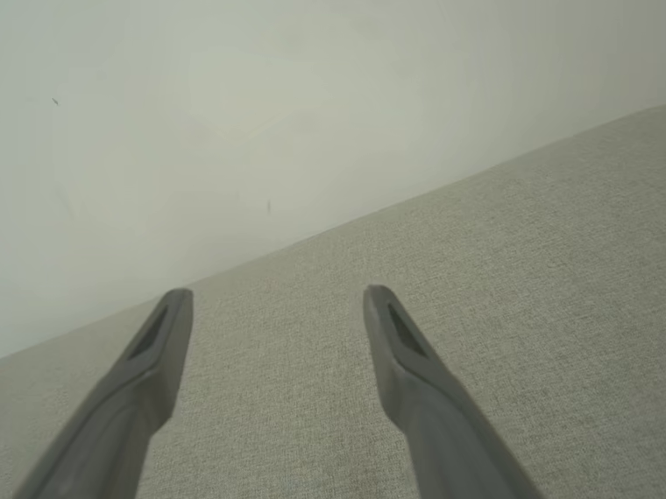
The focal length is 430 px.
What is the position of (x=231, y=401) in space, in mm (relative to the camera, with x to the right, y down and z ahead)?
(-68, 102, 274)

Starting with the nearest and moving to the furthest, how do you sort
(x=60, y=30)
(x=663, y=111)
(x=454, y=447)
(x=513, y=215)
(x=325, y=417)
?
(x=454, y=447), (x=325, y=417), (x=513, y=215), (x=663, y=111), (x=60, y=30)

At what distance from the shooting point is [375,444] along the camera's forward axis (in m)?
0.21

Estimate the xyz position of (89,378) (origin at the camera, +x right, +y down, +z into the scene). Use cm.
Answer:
(-22.8, 12.0, 37.1)

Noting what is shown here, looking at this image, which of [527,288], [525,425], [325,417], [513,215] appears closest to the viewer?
[525,425]

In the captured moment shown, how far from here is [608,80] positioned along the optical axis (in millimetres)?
555

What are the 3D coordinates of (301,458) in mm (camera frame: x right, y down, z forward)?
(-17, 113, 221)

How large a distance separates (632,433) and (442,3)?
0.49m

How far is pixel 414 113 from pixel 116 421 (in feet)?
1.82

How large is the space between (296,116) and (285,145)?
0.04m

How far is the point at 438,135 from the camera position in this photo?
578 mm

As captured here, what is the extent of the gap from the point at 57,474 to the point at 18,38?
64.3 centimetres

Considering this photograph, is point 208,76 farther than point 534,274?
Yes

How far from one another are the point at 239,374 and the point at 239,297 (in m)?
0.12

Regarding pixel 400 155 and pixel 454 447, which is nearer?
pixel 454 447

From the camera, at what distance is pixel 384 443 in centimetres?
21.2

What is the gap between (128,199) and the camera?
0.60 meters

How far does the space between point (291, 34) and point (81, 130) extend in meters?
0.30

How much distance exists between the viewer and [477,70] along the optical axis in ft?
1.79

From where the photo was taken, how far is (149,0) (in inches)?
19.64

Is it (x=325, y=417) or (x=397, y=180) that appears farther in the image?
(x=397, y=180)

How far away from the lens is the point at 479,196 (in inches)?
15.63

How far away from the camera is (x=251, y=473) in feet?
0.73
